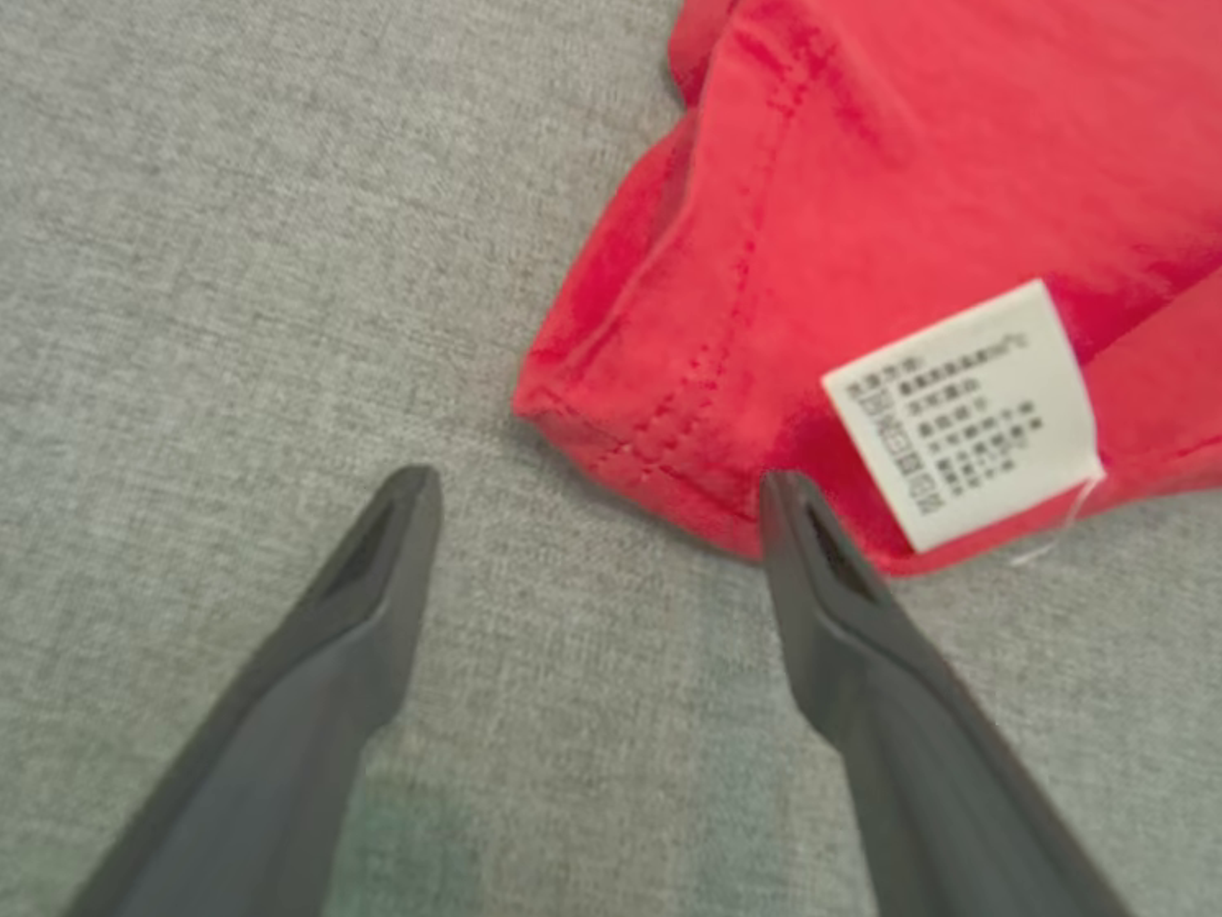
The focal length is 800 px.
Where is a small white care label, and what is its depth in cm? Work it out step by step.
Position in the image: (965, 412)
Endpoints: (868, 467), (1079, 373)
Span in the image = √((1079 − 868)² + (467 − 373)²) = 231 px
Actual span ≈ 2.6 cm
Distance from the camera = focal length × actual span ÷ span in the image = 800 × 2.6 ÷ 231 = 9.0 cm
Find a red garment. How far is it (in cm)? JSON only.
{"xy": [1060, 84], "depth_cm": 17.0}
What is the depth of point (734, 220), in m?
0.109
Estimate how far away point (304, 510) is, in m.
0.102
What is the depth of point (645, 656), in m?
0.108
